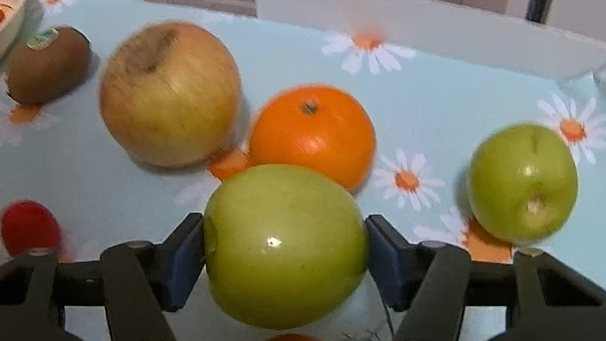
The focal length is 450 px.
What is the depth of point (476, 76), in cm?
26.6
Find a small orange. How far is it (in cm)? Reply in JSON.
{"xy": [314, 128], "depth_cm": 19.0}
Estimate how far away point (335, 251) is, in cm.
11.5
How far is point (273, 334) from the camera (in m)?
0.164
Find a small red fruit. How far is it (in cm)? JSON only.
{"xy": [26, 226], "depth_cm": 17.2}
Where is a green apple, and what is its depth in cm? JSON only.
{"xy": [284, 234], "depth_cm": 11.4}
